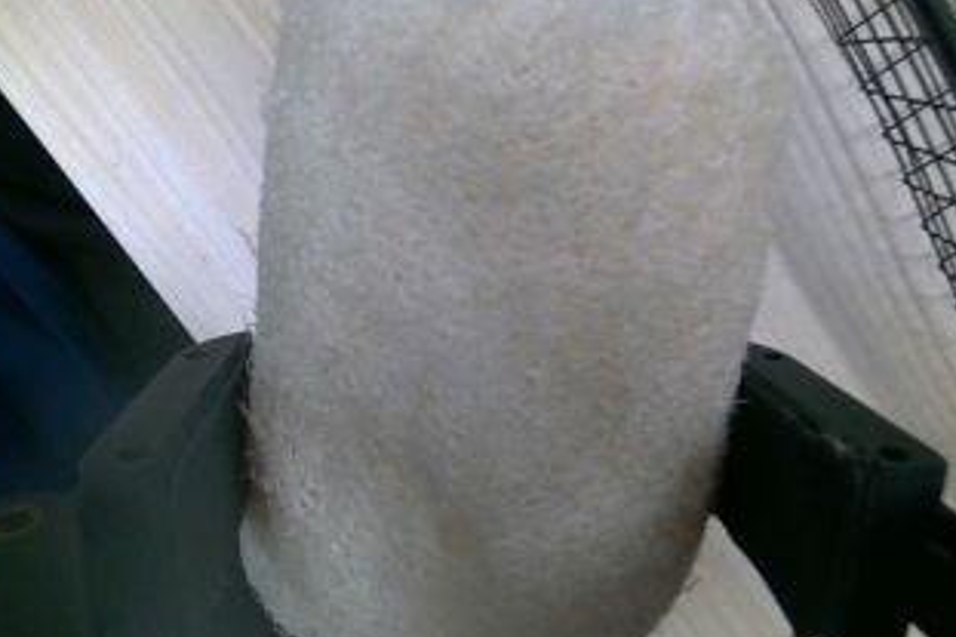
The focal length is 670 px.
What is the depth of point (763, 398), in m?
0.081
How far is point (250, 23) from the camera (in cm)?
20.1
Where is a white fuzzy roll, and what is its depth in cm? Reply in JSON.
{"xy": [527, 112], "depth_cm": 5.9}
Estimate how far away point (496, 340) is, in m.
0.066
